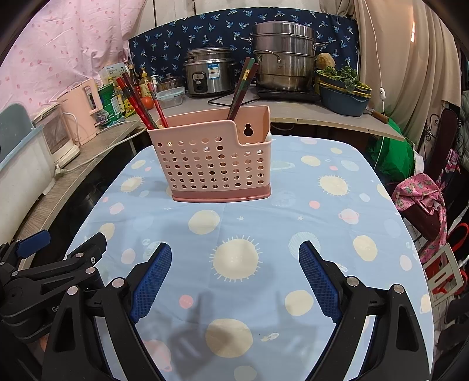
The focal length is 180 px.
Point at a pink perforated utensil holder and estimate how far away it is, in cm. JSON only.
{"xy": [217, 164], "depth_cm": 27.0}
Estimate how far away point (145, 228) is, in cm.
28.8
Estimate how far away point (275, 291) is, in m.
0.199
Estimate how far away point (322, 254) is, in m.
0.224
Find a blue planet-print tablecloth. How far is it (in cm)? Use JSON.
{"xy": [293, 223], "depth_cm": 27.0}
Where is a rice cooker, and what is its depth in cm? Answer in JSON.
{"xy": [210, 72], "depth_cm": 67.7}
